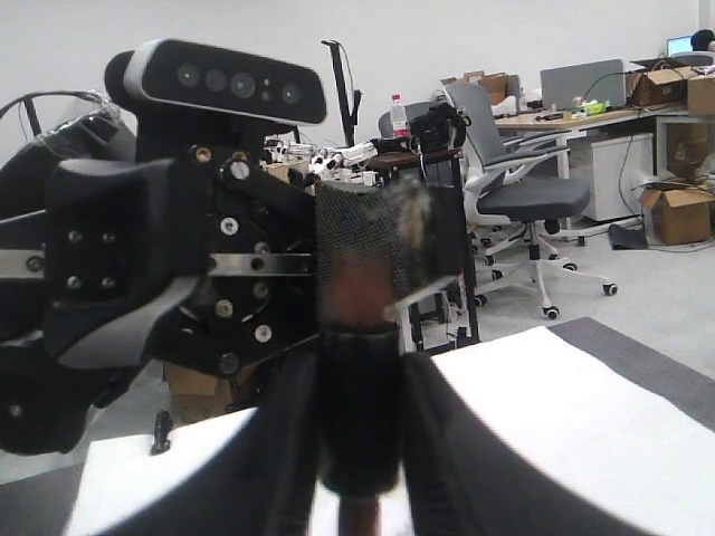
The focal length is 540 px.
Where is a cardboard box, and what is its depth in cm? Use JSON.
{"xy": [678, 211], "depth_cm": 301.0}
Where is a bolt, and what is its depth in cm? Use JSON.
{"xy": [229, 363], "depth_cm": 17.9}
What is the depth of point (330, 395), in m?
0.109
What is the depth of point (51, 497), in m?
0.583
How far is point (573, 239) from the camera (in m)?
3.441
